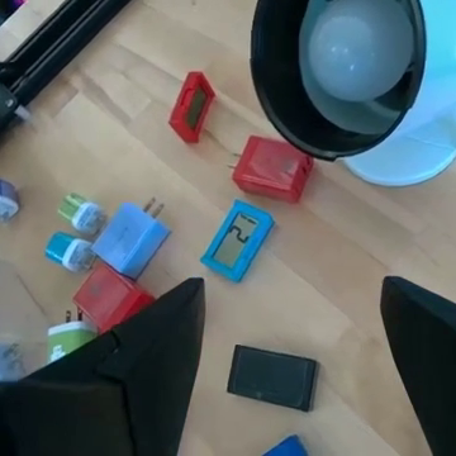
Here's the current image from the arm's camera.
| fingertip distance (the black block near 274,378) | 20.5 cm |
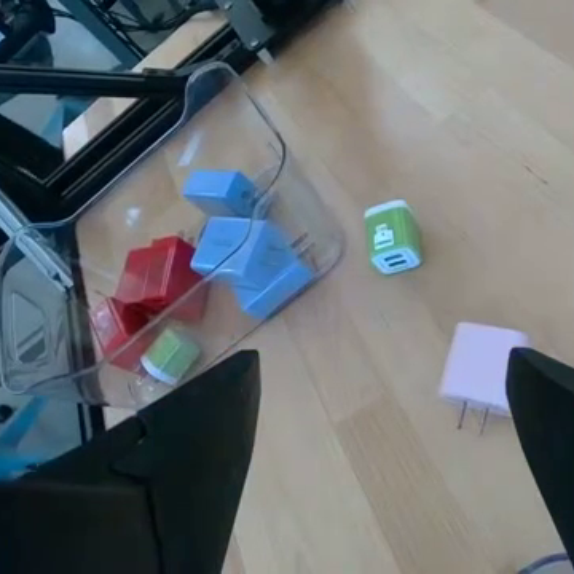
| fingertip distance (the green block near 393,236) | 24.5 cm |
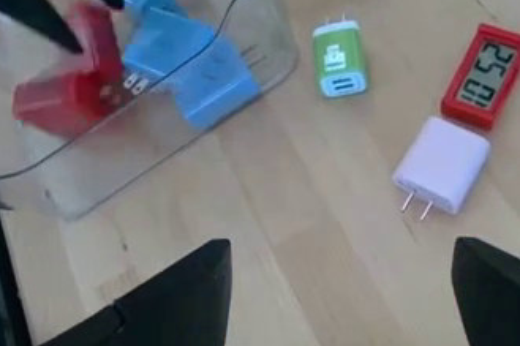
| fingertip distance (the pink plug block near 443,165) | 20.5 cm |
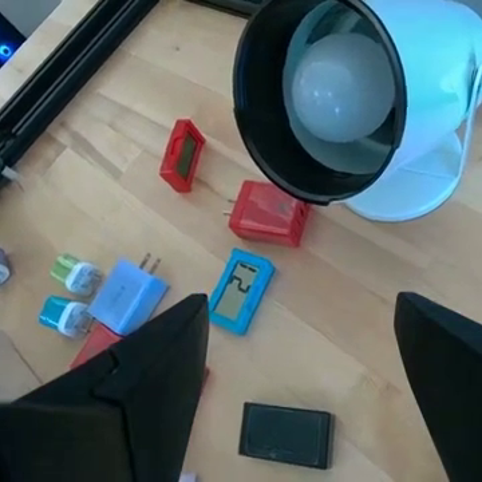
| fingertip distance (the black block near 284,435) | 21.5 cm |
